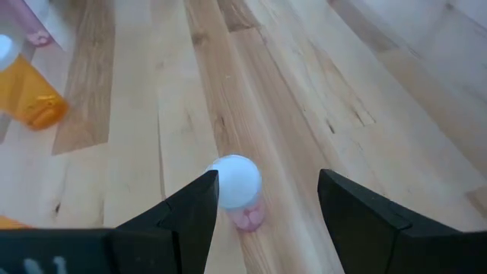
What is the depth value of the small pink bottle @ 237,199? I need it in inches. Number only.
4.2
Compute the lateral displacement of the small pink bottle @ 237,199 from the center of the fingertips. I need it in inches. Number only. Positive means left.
0.6
